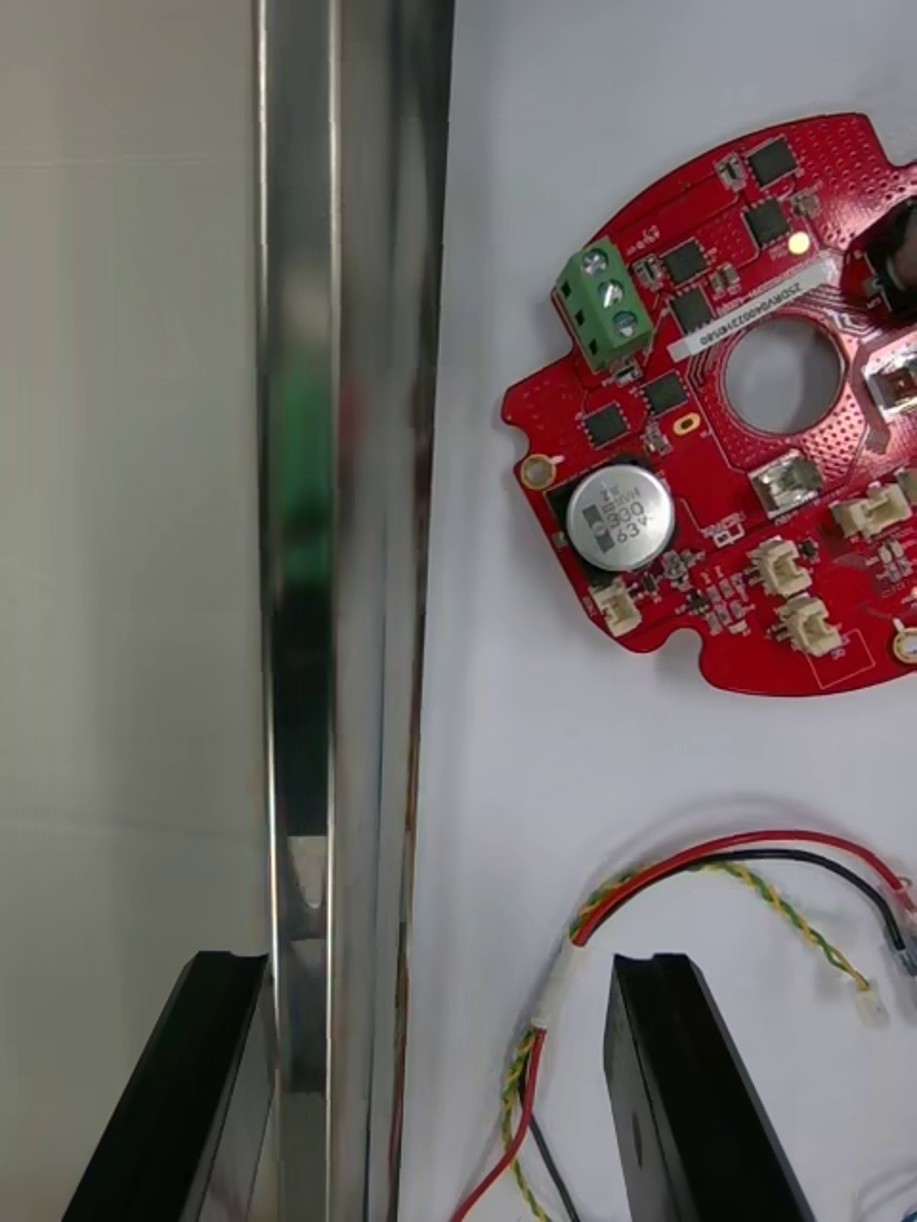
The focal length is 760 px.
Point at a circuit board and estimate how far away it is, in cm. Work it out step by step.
Pixel: (654, 384)
Edges: (709, 153), (709, 682)
Apparent size = 682 - 153 = 529 px
Actual size ≈ 8.5 cm
Distance from the camera = focal length × actual size / apparent size = 760 × 8.5 / 529 = 12.2 cm
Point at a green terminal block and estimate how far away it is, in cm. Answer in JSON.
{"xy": [597, 294], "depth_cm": 11.0}
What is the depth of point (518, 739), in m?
0.149
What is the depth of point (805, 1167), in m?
0.177
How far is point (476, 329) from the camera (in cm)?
12.7
